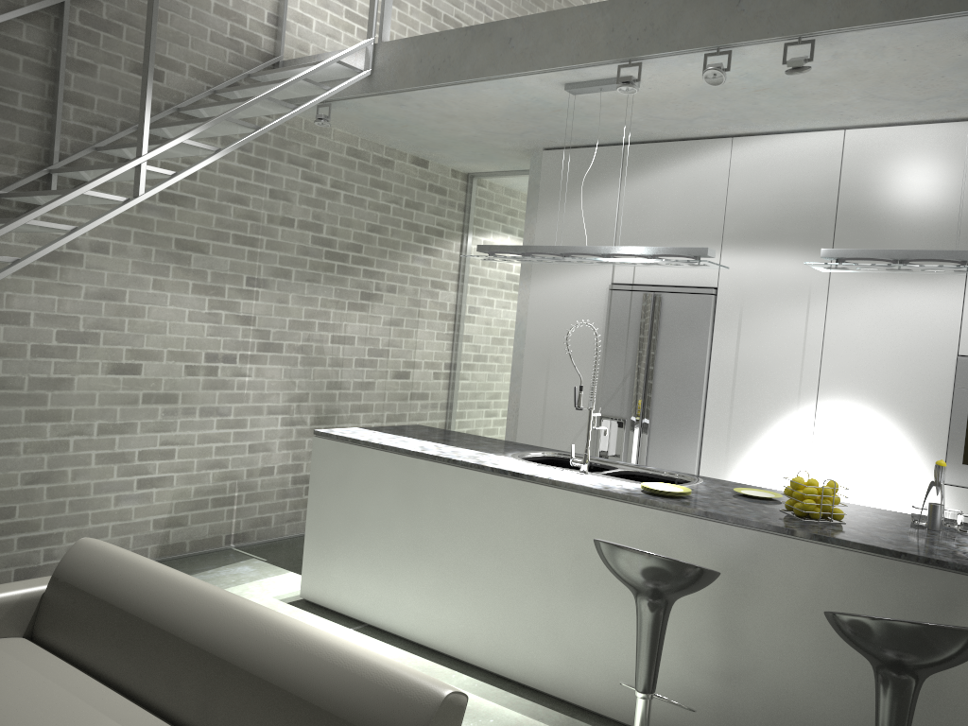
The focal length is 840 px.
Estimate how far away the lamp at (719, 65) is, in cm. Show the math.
Opposite edges: (717, 50), (717, 86)
Physical size ≈ 16.5 cm
Size in pixels = 86 − 50 = 36 px
Distance = focal length × physical size ÷ size in pixels = 840 × 16.5 ÷ 36 = 385.0 cm
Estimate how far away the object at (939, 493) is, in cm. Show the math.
Opposite edges: (942, 460), (929, 528)
Physical size ≈ 28.3 cm
Size in pixels = √((942 − 929)² + (528 − 460)²) = 69 px
Distance = focal length × physical size ÷ size in pixels = 840 × 28.3 ÷ 69 = 344.5 cm
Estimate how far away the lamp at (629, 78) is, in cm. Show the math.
Opposite edges: (629, 62), (629, 94)
Physical size ≈ 15.5 cm
Size in pixels = 94 − 62 = 32 px
Distance = focal length × physical size ÷ size in pixels = 840 × 15.5 ÷ 32 = 406.9 cm
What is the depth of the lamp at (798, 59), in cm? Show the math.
Opposite edges: (799, 39), (799, 74)
Physical size ≈ 15.2 cm
Size in pixels = 74 − 39 = 35 px
Distance = focal length × physical size ÷ size in pixels = 840 × 15.2 ÷ 35 = 364.8 cm
